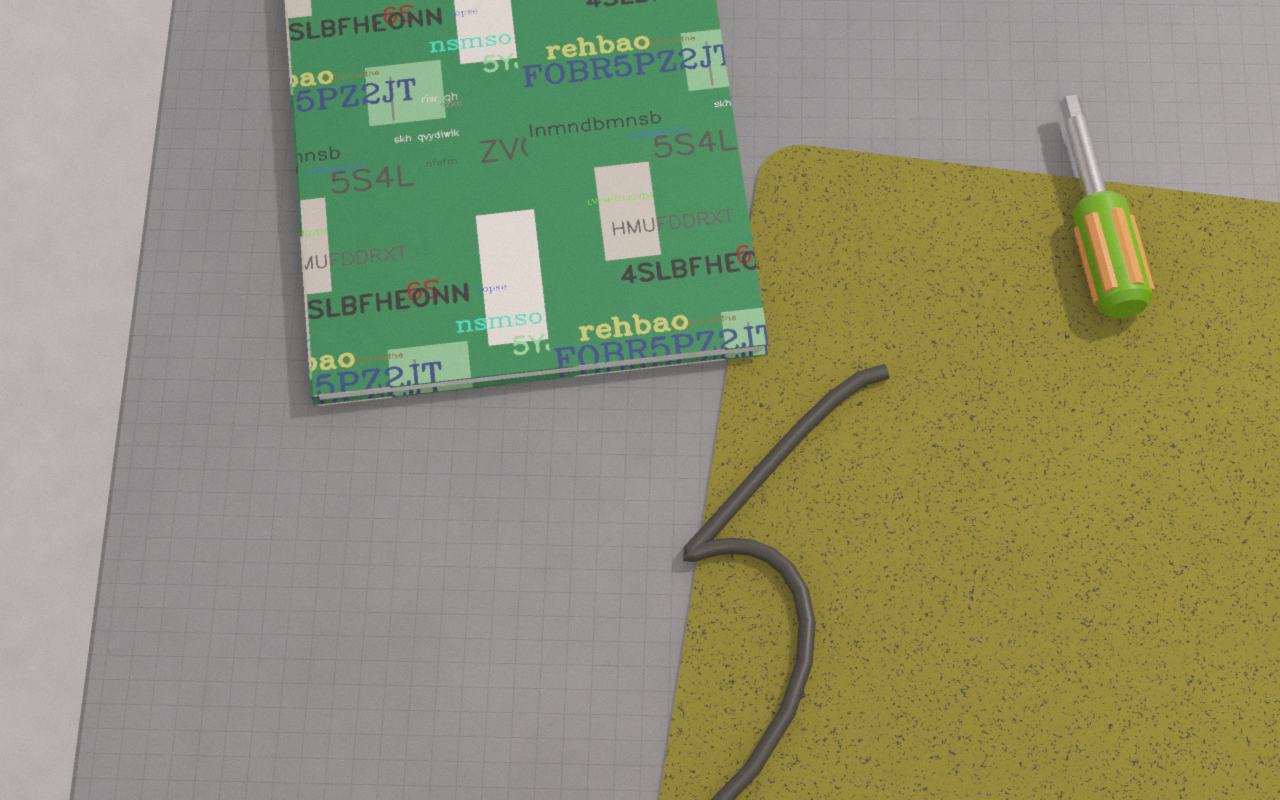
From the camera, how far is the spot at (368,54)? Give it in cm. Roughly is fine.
104 centimeters.
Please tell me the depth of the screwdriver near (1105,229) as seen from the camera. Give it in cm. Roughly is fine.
98 centimeters.
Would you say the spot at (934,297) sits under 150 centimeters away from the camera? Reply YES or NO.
YES.
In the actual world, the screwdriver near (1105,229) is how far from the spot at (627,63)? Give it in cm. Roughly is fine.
20 centimeters.
